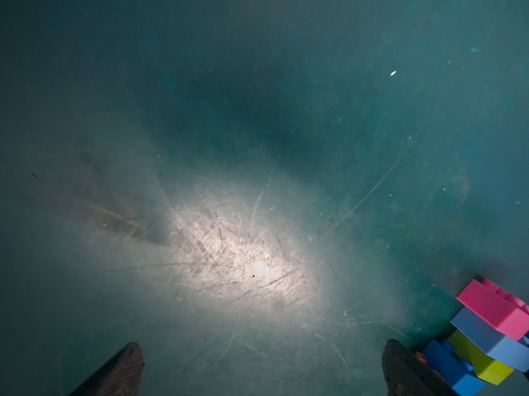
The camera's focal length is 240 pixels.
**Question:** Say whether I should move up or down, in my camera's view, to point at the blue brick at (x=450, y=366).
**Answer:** down

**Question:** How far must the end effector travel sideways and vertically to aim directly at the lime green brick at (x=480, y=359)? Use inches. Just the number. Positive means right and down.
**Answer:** [6.9, 4.0]

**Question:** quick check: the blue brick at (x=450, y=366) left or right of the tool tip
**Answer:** right

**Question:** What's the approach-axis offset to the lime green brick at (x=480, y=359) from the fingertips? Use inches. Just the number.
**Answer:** 2.2

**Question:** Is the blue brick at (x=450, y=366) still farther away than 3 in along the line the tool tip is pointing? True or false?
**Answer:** False.

